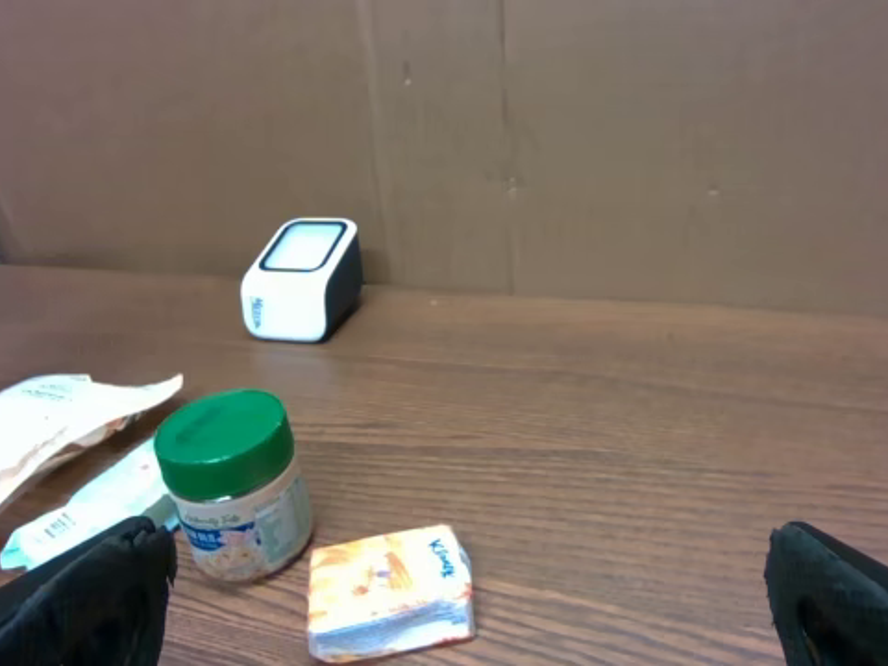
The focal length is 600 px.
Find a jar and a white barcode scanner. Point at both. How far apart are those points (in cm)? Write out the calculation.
Jar: at (230, 463), depth ≈ 28.8 cm
White barcode scanner: at (304, 278), depth ≈ 55.8 cm
Offset across the image ≈ 12.1 cm
Depth offset = 55.8 − 28.8 = 27.0 cm
Distance = √(offset across the image² + depth offset²) = √(12.1² + 27.0²) = 29.6 cm
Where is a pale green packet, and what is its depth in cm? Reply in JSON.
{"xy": [126, 493], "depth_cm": 35.6}
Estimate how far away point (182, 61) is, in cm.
66.3
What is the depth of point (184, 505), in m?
0.297
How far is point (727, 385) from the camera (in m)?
0.466
